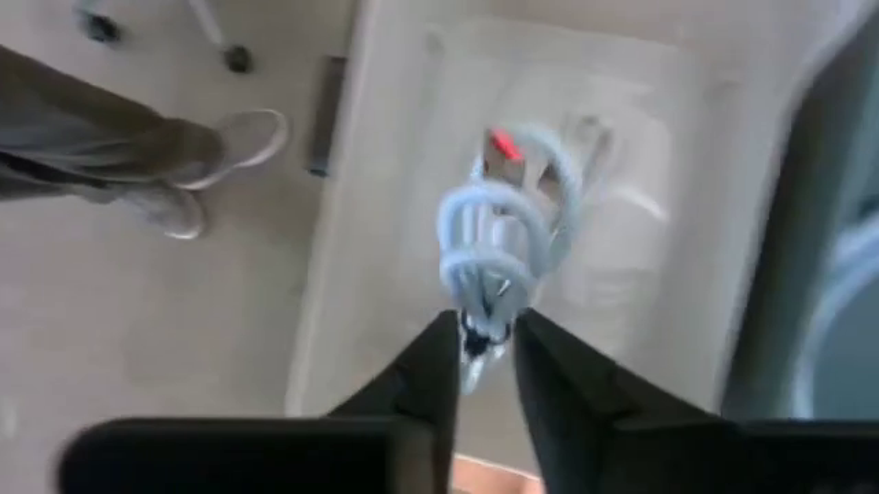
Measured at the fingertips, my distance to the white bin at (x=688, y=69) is 16.0 centimetres.
